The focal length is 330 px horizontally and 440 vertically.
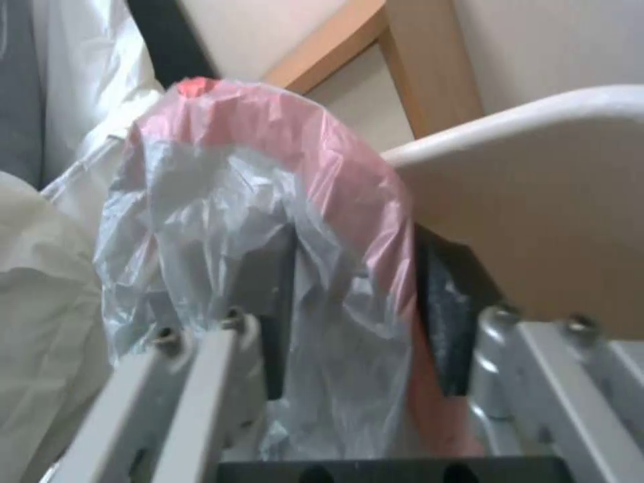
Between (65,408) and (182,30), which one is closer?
(65,408)

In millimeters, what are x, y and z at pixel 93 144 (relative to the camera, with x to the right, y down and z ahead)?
(-388, -122, 544)

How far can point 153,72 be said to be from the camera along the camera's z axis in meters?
0.62

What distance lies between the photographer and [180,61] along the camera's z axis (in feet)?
2.28

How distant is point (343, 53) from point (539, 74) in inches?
16.95

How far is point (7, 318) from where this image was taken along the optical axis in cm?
34.5

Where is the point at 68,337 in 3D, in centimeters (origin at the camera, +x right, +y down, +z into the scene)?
(-31.4, 8.9, 39.6)

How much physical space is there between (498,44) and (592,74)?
0.14 meters

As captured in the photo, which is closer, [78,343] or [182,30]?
[78,343]

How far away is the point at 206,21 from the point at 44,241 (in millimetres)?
478

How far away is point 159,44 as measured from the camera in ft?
2.20

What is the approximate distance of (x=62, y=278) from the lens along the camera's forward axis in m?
0.38

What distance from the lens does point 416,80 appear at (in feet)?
0.97

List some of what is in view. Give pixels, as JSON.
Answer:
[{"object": "garbage bag", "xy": [269, 202]}, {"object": "trash can", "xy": [537, 202]}]

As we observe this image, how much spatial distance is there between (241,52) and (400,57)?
51.6 cm

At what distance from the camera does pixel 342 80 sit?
0.971 ft

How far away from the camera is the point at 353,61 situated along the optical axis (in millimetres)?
285

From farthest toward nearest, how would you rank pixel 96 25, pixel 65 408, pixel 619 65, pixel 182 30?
pixel 182 30
pixel 96 25
pixel 619 65
pixel 65 408
